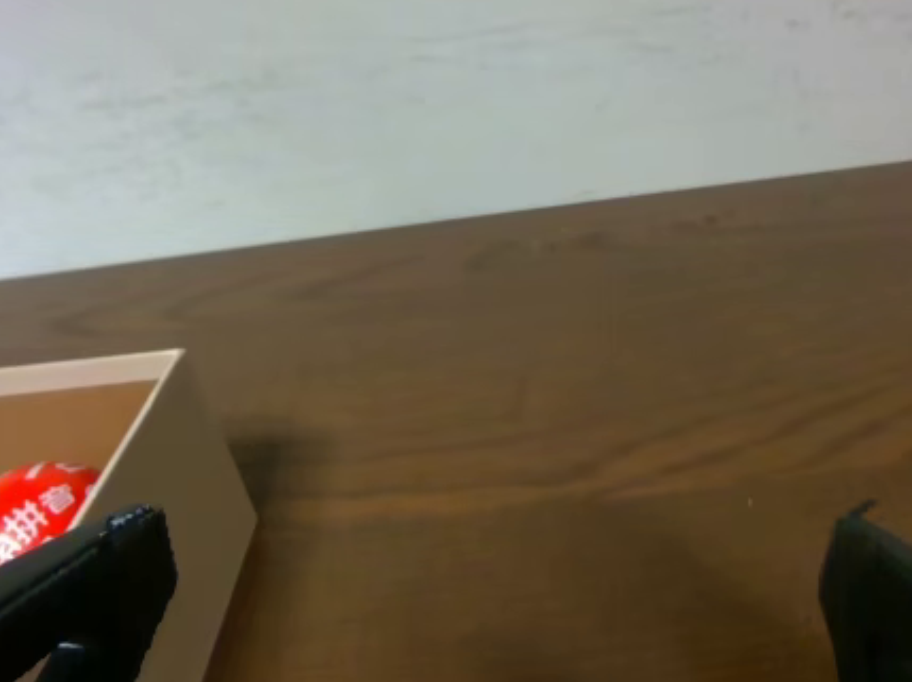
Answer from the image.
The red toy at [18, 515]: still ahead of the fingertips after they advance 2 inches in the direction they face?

Yes

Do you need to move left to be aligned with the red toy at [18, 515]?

Yes

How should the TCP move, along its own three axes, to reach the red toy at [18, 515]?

Left: 6.6 inches, down: 3.7 inches, forward: 4.6 inches

